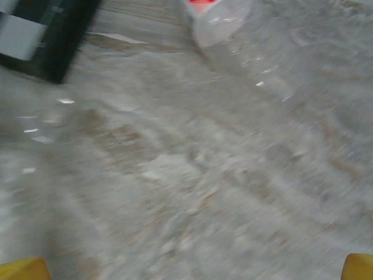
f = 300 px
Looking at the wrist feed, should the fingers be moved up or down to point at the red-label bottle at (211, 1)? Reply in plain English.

It's up.

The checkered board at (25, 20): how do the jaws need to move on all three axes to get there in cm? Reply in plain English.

16.2 cm left, 7.1 cm up and 24.5 cm forward from the fingertips.

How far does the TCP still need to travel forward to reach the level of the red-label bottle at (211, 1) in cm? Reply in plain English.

Around 22.1 cm forward.

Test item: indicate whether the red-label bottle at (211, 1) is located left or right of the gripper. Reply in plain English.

The red-label bottle at (211, 1)? right.

